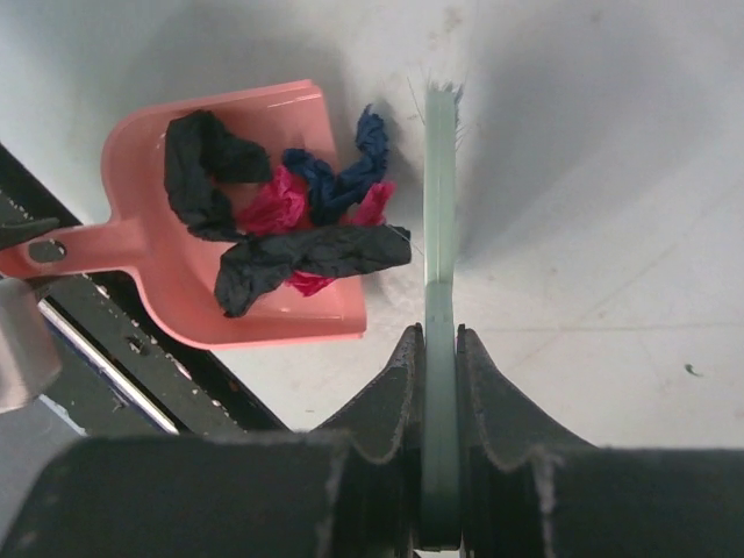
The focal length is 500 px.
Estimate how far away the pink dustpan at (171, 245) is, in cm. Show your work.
Actual size ~ 13.3 cm
Edge pixels: (149, 109), (188, 342)
Size in the image = sqrt((188 - 149)**2 + (342 - 109)**2) = 236 px
Depth = focal length * actual size / size in the image = 500 * 13.3 / 236 = 28.2 cm
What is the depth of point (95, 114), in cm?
30.3
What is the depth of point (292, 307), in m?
0.315
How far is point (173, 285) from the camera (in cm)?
30.5
